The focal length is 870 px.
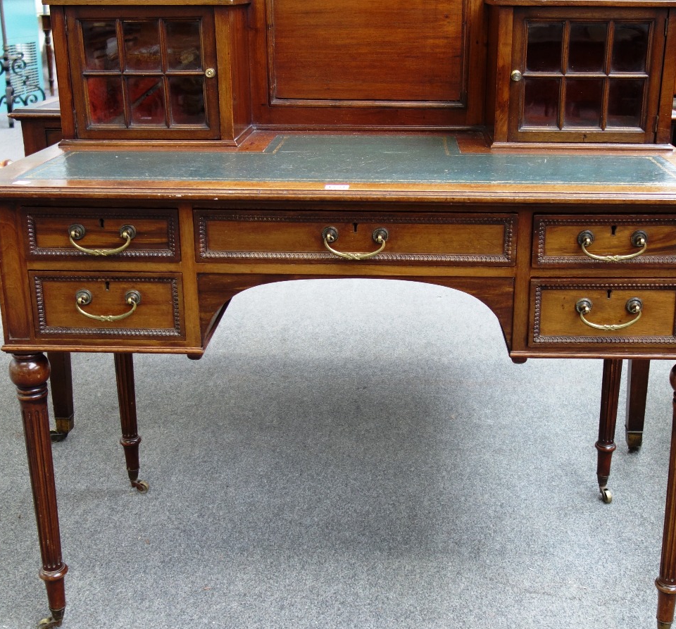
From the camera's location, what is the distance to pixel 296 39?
2.19 meters

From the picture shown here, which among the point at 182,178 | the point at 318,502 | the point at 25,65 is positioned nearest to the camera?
the point at 182,178

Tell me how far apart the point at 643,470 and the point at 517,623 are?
0.83 metres

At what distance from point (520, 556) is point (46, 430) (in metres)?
1.18

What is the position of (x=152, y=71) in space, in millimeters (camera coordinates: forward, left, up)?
(2041, 437, 573)

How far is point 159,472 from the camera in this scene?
258 centimetres

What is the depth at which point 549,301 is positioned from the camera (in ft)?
5.55

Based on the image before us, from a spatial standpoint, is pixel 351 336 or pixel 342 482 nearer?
pixel 342 482

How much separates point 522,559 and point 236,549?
72 centimetres

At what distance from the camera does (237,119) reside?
2094mm

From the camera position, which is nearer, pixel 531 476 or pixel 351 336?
pixel 531 476

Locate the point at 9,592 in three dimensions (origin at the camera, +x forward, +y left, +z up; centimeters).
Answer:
(206, 77, -65)

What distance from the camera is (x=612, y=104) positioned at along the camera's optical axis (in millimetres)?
1998

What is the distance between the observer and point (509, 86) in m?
2.00

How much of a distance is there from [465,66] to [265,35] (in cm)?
51

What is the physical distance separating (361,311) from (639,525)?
1.78 meters

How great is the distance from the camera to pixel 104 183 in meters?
1.68

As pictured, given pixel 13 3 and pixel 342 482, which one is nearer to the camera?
pixel 342 482

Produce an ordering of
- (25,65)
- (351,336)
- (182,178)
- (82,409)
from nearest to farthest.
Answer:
(182,178) → (82,409) → (351,336) → (25,65)

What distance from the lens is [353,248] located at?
1.70 meters

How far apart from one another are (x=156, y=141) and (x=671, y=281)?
1.20m

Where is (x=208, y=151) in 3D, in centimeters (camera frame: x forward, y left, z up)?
(202, 30, 38)

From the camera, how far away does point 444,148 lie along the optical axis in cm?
201
